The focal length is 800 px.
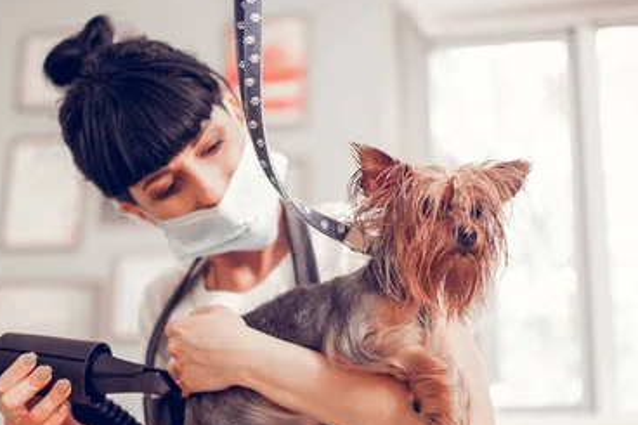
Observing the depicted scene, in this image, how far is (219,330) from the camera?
1142 mm

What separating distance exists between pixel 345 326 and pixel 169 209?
17.1 inches

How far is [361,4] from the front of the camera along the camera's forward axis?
2899mm

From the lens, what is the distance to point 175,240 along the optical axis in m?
1.45

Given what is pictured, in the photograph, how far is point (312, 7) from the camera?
293cm

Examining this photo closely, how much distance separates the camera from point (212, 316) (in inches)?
46.2

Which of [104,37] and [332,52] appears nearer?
[104,37]

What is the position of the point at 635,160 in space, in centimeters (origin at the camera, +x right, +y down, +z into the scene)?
(103, -17, 277)

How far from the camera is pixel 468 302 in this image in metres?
1.10

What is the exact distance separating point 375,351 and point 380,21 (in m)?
1.95

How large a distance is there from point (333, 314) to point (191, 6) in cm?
213

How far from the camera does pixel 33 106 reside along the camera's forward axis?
9.92ft

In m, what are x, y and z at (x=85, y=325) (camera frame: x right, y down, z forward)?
(-0.83, 0.40, 2.78)

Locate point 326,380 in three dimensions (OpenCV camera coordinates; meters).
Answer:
(0.01, 0.23, 1.11)

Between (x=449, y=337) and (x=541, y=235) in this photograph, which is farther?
(x=541, y=235)

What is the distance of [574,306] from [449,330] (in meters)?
1.76

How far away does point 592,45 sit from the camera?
115 inches

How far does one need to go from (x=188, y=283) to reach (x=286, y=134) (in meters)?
1.30

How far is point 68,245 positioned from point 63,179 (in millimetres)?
256

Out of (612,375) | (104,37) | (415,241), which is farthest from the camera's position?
(612,375)

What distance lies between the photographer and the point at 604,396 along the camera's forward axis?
2639 mm

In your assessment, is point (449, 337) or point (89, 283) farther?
point (89, 283)

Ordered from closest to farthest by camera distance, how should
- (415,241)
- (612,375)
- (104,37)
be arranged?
(415,241)
(104,37)
(612,375)
